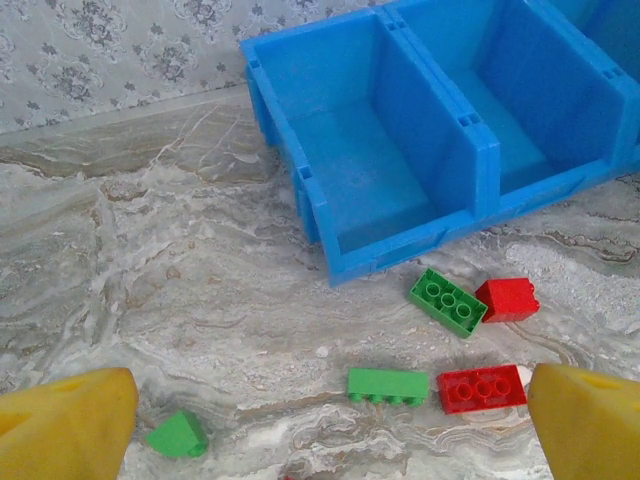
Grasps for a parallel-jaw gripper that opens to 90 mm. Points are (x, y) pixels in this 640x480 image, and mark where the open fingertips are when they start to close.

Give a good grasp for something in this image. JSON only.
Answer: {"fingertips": [[383, 418], [385, 361]]}

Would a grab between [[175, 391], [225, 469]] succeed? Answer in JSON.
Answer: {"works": true}

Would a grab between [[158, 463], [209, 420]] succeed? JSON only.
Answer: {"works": true}

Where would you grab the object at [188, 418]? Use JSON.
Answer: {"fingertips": [[181, 472], [189, 397]]}

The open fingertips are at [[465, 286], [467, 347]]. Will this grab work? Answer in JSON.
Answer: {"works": true}

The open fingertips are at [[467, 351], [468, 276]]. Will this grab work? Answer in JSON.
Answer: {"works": true}

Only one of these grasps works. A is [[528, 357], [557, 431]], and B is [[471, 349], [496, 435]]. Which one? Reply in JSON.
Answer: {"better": "B", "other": "misses"}

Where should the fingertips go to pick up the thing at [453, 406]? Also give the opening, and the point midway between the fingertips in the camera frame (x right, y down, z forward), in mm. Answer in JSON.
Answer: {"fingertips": [[468, 358], [485, 424]], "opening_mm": 53, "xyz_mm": [129, 128, 332]}

